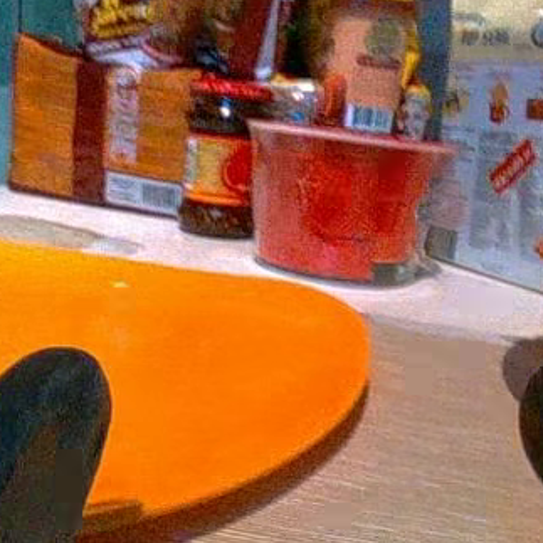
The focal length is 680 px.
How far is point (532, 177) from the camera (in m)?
0.417
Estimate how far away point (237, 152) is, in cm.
46.6
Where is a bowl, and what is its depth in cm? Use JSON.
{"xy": [335, 194], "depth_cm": 37.1}
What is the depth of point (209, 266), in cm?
39.9
